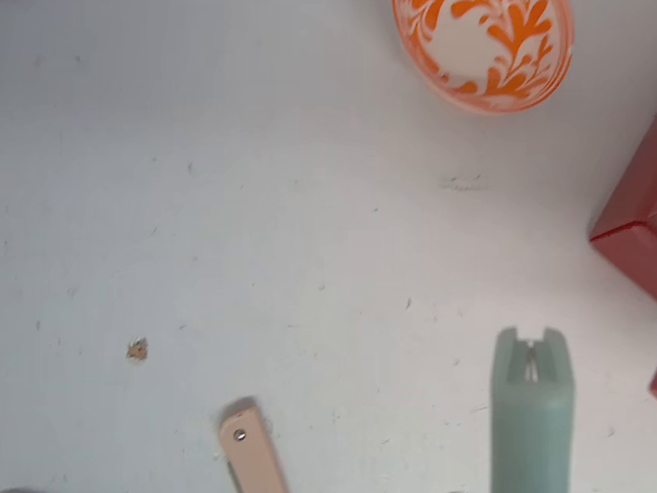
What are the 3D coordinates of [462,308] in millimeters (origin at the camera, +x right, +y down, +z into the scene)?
(88, 39, 335)

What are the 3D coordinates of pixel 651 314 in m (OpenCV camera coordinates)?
(0.234, 0.049, 0.343)

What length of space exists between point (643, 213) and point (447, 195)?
12.5 centimetres

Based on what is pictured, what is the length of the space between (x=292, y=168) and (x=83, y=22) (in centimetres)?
13.7

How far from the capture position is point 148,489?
31.5 cm

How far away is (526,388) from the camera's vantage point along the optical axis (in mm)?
63

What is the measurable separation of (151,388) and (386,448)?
13.1 cm

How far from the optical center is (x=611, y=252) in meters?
0.331

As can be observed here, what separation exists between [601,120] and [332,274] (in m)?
0.224

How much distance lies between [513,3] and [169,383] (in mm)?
295

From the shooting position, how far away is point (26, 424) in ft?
1.038

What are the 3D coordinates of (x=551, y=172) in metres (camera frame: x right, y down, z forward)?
(0.158, -0.049, 0.349)

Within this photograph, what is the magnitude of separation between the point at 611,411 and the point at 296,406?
20.9 cm

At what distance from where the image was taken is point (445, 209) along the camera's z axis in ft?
1.120

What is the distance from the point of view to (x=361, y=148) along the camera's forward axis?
0.343 m

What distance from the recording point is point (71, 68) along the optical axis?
0.345 metres

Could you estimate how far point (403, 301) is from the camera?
1.092 ft

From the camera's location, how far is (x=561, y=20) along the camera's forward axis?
301 mm
